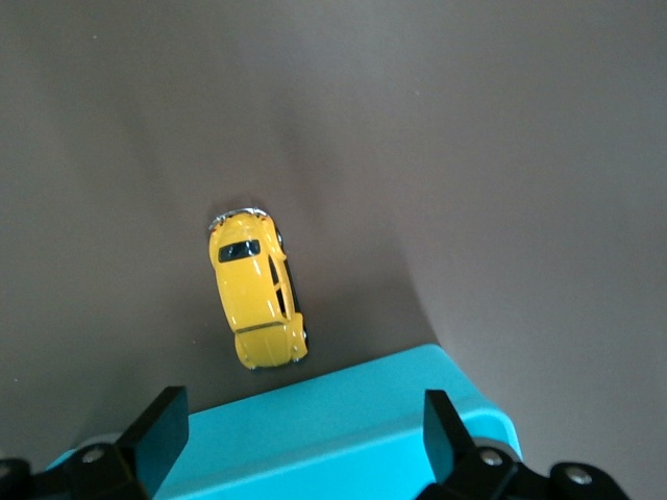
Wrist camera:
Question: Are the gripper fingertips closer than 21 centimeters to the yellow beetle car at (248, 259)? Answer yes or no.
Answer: Yes.

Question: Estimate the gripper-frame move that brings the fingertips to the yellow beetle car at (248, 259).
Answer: Left: 4.0 centimeters, then up: 4.6 centimeters, then forward: 8.2 centimeters.

